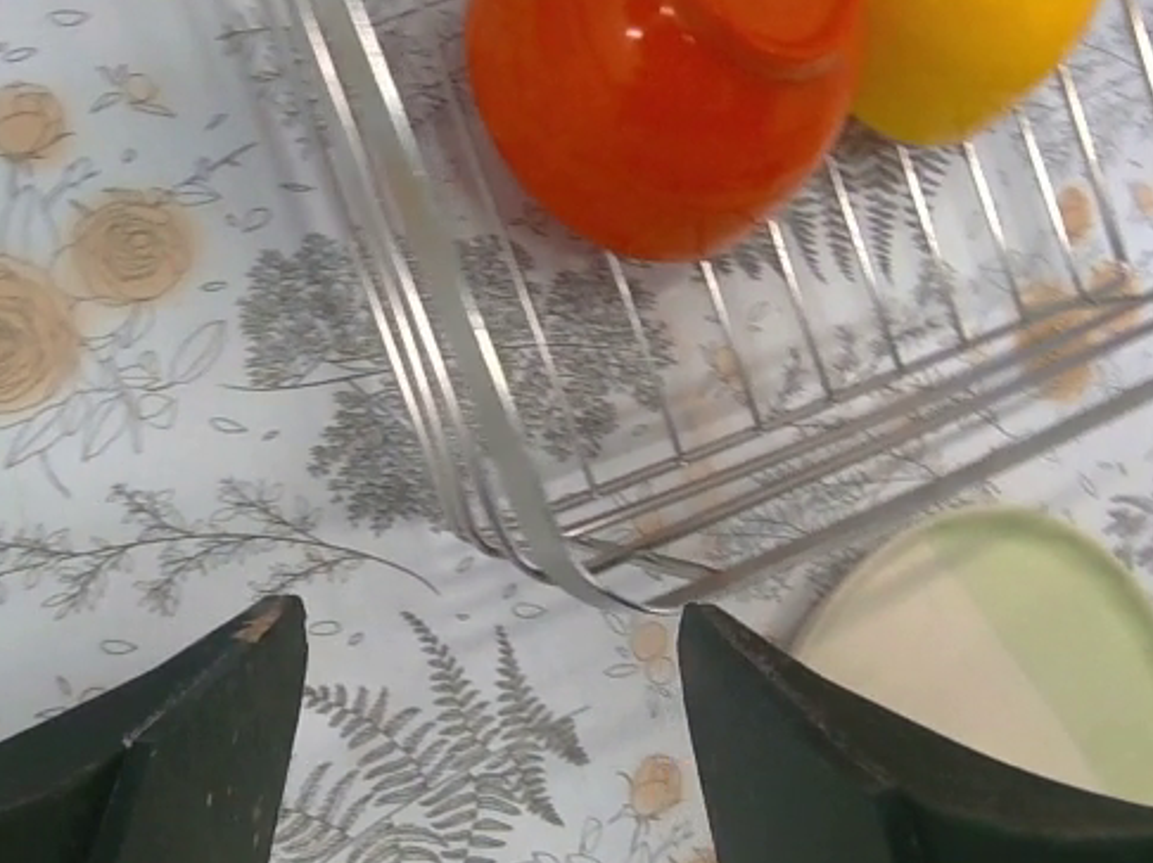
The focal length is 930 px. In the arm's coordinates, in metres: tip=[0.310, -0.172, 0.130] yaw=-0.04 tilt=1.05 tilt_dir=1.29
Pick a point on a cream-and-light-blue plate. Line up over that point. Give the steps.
Cream-and-light-blue plate: pixel (988, 624)
Going straight down, the gripper lands at: (337, 620)
Error right in the picture: about 0.237 m
Error up in the picture: about 0.000 m
Picture right, in the arm's axes = (cos(yaw), sin(yaw)) = (cos(-0.04), sin(-0.04)) = (0.999, -0.040)
Picture up, in the arm's axes = (-sin(yaw), cos(yaw)) = (0.040, 0.999)
Move = error right * picture right + error up * picture up = 0.237 * (0.999, -0.040) + 0.000 * (0.040, 0.999) = (0.237, -0.009) m
Target = tip + move = (0.310, -0.172) + (0.237, -0.009) = (0.547, -0.181) m
Distance to move = sqrt(0.237^2 + (-0.009)^2) = 0.237 m
Already lined up (within 0.02 m)? 0.237 >= 0.02, so no
